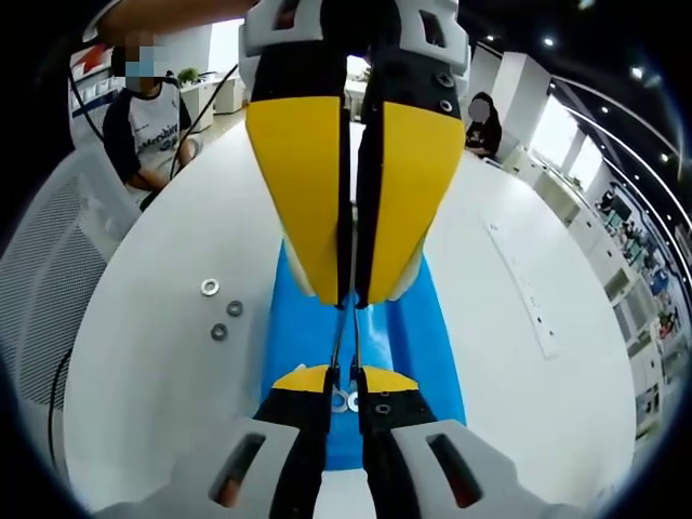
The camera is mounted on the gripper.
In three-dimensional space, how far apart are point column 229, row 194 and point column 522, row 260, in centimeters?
Around 50.0 centimeters, point to point.
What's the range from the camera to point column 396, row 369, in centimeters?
Estimated at 17.5 centimeters.
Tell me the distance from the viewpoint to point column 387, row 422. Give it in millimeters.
62 millimeters from the camera.
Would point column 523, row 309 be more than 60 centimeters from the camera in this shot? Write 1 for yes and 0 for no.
0
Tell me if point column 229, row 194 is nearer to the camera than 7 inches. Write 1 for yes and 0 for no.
0
